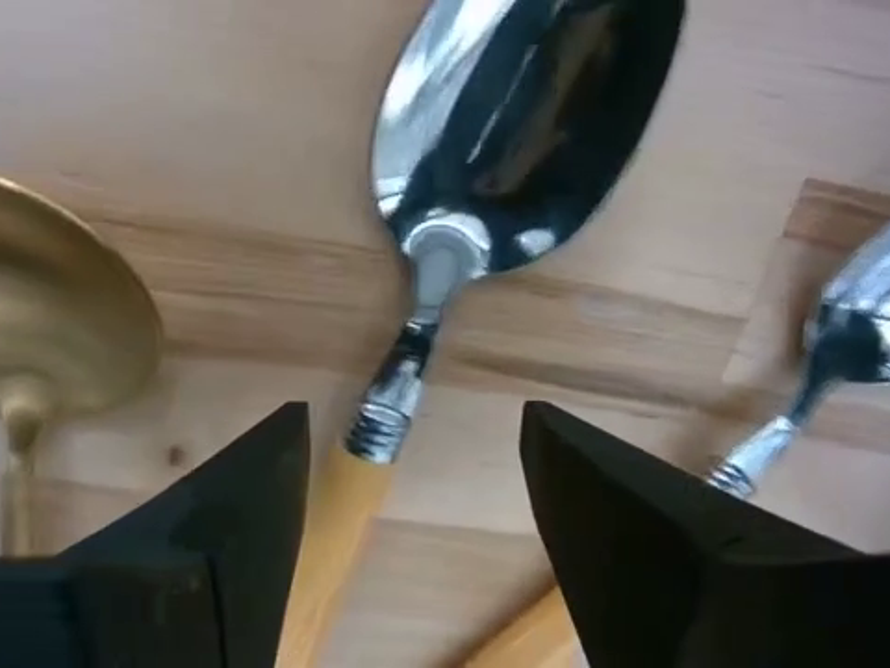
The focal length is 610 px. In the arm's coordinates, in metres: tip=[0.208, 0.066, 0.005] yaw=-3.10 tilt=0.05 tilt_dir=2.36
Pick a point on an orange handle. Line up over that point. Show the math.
Orange handle: at (349, 490)
Going straight down, the gripper lands at: (426, 404)
Error right in the image ≈ -0.015 m
Error up in the image ≈ -0.019 m
Image right, in the arm's axes = (cos(yaw), sin(yaw)) = (cos(-3.10), sin(-3.10)) = (-0.999, -0.042)
Image up, in the arm's axes = (-sin(yaw), cos(yaw)) = (0.042, -0.999)
Move = error right × image right + error up × image up = -0.015 × (-0.999, -0.042) + (-0.019) × (0.042, -0.999) = (0.014, 0.020) m
New position = tip + move = (0.208, 0.066) + (0.014, 0.020) = (0.222, 0.086) m
Distance to move = √(0.014² + 0.020²) = 0.024 m
Lined up before moving (within 0.02 m)? 0.024 ≥ 0.02, so no
